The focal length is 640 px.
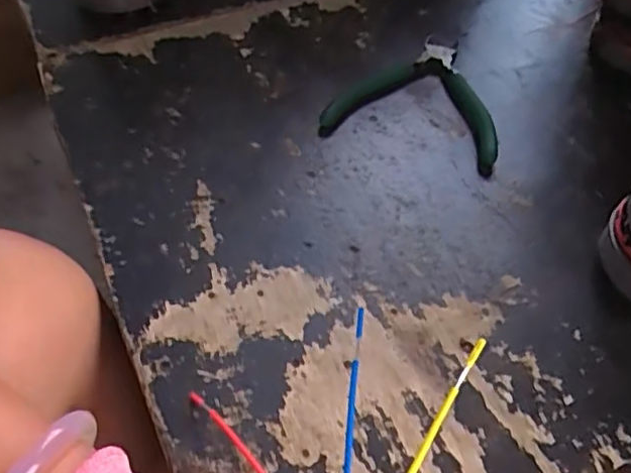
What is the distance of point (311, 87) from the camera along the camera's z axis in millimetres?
515

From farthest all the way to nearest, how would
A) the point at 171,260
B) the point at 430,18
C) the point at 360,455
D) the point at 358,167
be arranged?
the point at 430,18 → the point at 358,167 → the point at 171,260 → the point at 360,455

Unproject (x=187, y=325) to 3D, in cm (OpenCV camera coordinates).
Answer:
(-7.2, 5.0, 36.0)

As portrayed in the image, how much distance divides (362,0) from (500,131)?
8.17 inches

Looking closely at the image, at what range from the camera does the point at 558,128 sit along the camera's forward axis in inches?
19.27

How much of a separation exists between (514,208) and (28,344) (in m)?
0.31

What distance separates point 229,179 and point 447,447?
0.22 meters

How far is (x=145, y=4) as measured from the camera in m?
0.59

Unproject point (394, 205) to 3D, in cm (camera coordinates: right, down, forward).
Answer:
(5.2, -2.1, 42.8)

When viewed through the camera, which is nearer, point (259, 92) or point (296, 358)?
point (296, 358)

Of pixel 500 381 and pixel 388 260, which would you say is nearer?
pixel 500 381

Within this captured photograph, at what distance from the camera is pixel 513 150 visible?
0.47 metres

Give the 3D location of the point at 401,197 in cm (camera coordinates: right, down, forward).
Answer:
(5.7, -2.6, 43.3)

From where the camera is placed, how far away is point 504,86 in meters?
0.51

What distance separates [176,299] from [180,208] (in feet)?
0.23

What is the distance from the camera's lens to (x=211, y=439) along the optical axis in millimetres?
314

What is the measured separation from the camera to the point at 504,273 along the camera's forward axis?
0.39 meters

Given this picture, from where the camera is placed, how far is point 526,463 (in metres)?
0.31

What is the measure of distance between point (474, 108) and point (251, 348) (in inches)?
10.23

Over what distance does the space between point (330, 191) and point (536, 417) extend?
187 millimetres

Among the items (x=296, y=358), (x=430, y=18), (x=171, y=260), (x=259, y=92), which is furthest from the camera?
(x=430, y=18)

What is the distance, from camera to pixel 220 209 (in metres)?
0.42

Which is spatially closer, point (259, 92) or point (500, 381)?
point (500, 381)
